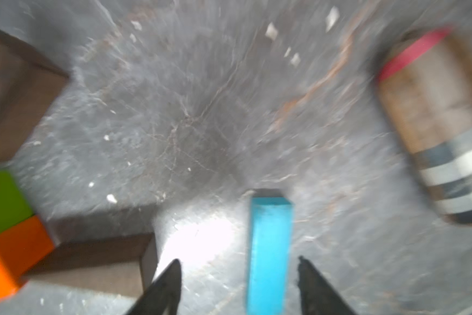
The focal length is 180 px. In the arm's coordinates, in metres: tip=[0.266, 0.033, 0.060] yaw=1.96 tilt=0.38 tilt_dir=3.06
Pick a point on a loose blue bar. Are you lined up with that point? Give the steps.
Loose blue bar: pixel (268, 253)
Spot straight below the gripper: (233, 222)
Error right in the picture ≈ 0.025 m
Error up in the picture ≈ -0.018 m
Picture right, in the arm's axes = (cos(yaw), sin(yaw)) = (cos(1.96), sin(1.96)) = (-0.379, 0.925)
Picture up, in the arm's axes = (-sin(yaw), cos(yaw)) = (-0.925, -0.379)
Move = error right × picture right + error up × picture up = 0.025 × (-0.379, 0.925) + (-0.018) × (-0.925, -0.379) = (0.007, 0.030) m
Target = tip + move = (0.266, 0.033) + (0.007, 0.030) = (0.273, 0.063) m
Distance to move = √(0.007² + 0.030²) = 0.031 m
Lined up (within 0.02 m)? 0.031 ≥ 0.02, so no
